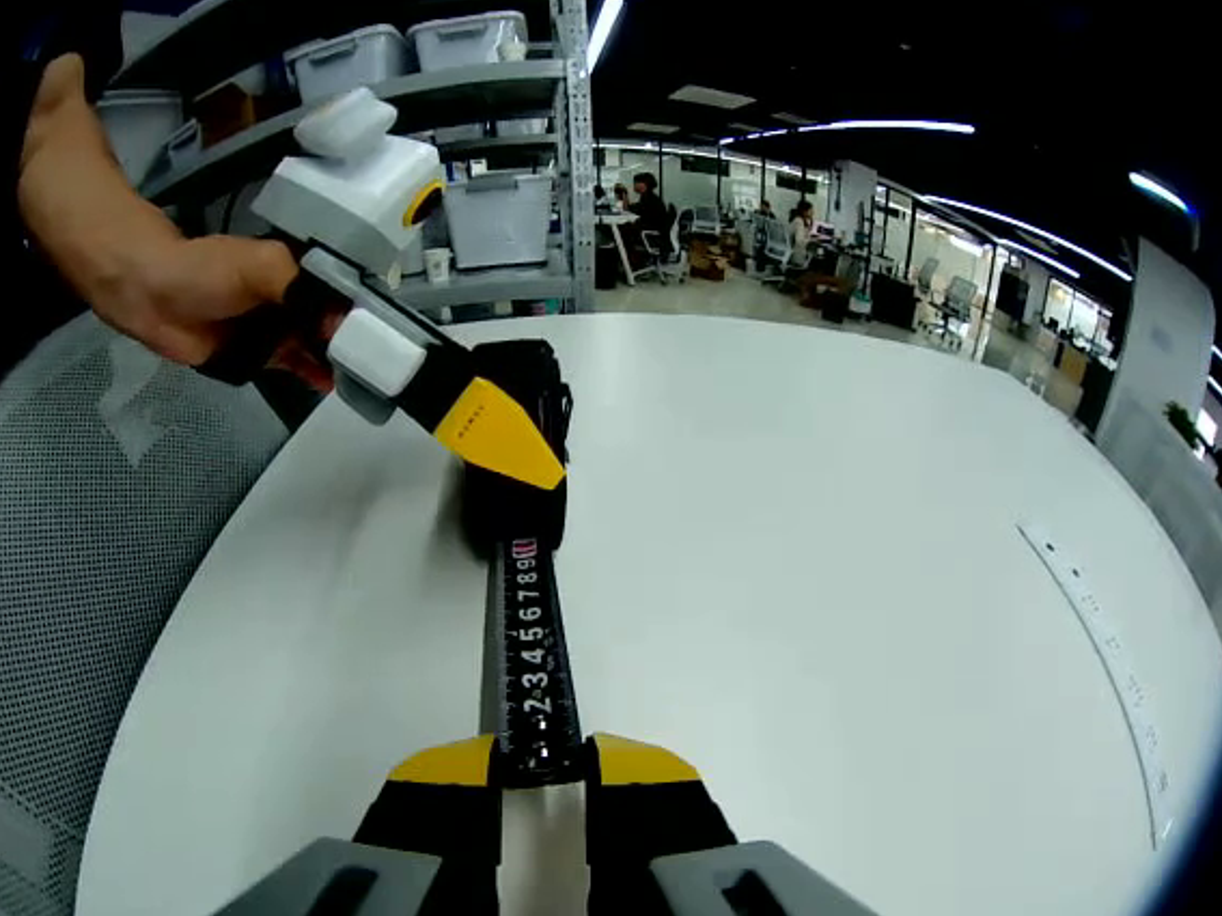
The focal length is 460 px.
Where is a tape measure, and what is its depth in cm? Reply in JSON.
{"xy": [537, 731], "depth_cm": 11.6}
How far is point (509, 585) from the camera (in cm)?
16.8
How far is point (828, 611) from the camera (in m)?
0.180
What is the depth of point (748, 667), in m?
0.164
